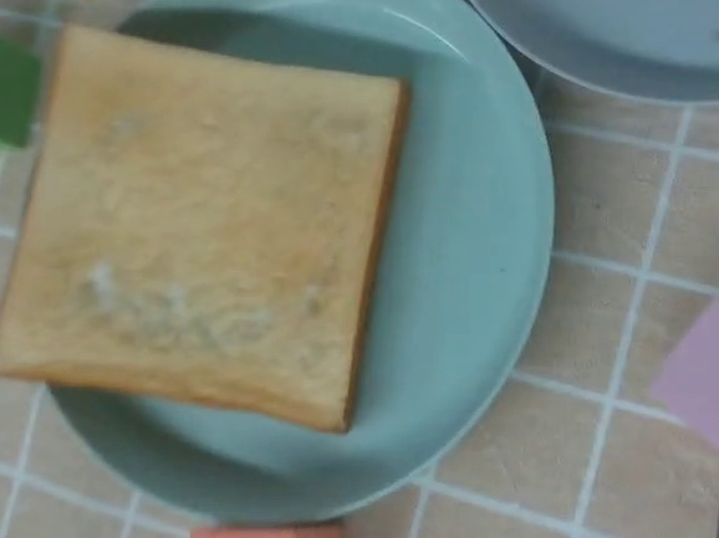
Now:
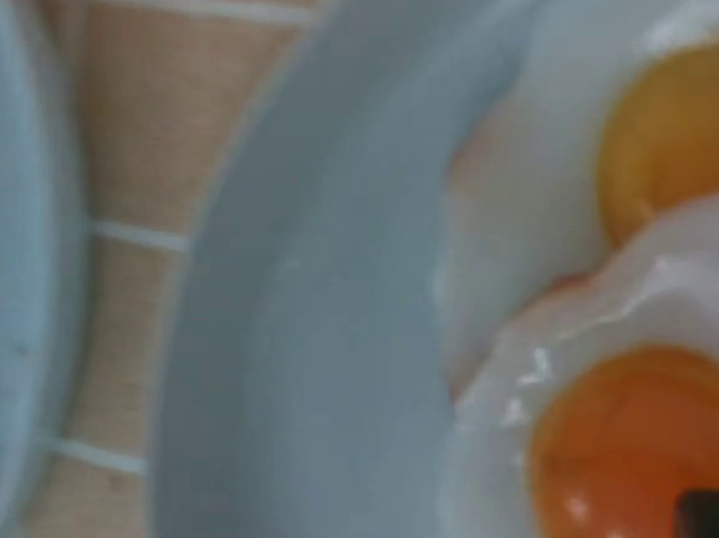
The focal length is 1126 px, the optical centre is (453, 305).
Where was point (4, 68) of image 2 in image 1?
out of view
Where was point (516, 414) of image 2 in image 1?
out of view
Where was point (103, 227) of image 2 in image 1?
out of view
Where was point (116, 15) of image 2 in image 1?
out of view
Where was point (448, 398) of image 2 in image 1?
out of view
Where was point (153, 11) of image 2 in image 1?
out of view
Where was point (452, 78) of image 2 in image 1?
out of view
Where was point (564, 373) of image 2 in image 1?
out of view
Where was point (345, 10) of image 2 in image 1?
out of view
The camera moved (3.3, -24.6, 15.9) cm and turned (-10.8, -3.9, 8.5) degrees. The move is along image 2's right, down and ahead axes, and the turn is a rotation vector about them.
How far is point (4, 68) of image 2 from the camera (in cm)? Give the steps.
In image 1: out of view, so can't triangulate
Estimated depth ≈ 19.4 cm
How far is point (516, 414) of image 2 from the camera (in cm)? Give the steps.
In image 1: out of view, so can't triangulate
Estimated depth ≈ 15.3 cm
